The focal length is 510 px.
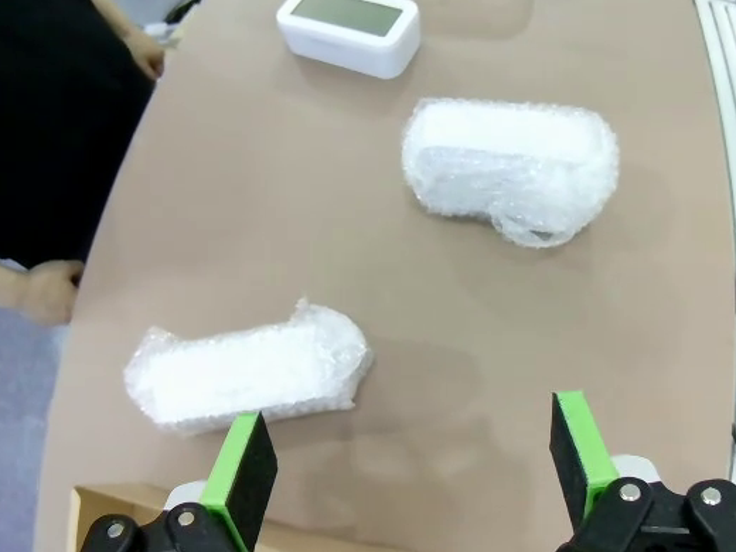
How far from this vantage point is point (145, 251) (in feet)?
1.505

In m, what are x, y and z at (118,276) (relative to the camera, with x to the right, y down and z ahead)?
(-0.241, 0.001, 0.456)

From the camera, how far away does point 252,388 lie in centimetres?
31.8

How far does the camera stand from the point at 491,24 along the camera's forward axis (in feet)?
1.562

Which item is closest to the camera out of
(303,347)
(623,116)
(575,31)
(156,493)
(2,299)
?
(303,347)

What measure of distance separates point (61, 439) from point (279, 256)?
0.921 ft

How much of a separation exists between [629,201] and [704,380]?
0.163 m

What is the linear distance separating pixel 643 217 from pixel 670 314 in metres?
0.086

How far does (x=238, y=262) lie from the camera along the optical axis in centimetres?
43.7

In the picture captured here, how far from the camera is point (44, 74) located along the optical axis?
0.494 meters

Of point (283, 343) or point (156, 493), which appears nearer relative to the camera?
point (283, 343)

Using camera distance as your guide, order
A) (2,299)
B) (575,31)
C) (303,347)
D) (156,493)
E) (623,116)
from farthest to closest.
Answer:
1. (2,299)
2. (575,31)
3. (623,116)
4. (156,493)
5. (303,347)

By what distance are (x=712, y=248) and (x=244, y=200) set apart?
16.40 inches

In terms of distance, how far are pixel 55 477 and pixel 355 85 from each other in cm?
48.1

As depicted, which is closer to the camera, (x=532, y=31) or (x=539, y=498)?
(x=539, y=498)

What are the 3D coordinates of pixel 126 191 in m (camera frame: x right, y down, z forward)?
(-0.249, -0.085, 0.485)

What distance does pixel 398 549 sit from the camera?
1.128 feet

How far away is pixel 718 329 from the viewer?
34.8 centimetres

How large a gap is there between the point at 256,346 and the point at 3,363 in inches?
73.45

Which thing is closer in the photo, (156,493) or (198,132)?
(156,493)

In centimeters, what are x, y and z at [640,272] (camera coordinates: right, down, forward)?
(21.9, -0.3, 37.5)

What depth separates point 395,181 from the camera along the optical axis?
0.436 meters

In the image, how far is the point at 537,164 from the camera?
33.0 cm
